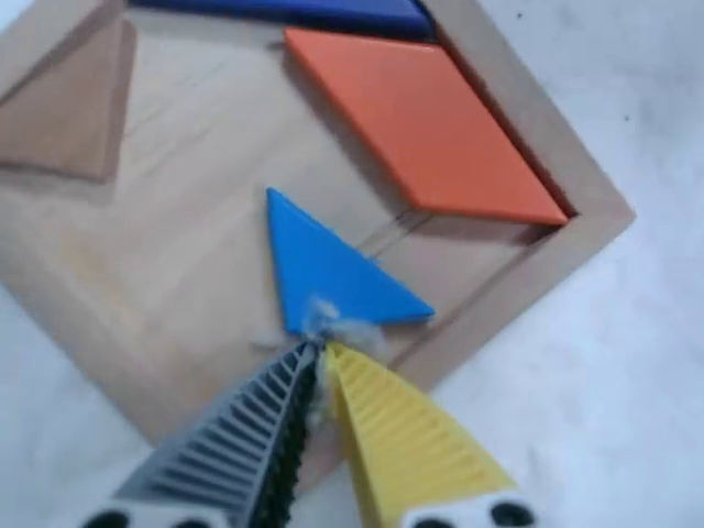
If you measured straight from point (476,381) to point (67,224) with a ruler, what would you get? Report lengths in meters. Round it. 0.10 meters
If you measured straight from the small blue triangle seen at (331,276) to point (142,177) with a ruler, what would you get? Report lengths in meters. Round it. 0.05 meters
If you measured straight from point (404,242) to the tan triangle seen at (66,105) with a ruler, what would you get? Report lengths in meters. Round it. 0.08 meters
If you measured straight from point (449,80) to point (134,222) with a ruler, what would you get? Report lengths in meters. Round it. 0.08 meters
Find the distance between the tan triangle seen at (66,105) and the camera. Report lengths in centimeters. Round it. 11 centimeters
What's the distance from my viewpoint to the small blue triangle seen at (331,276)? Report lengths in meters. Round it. 0.12 meters
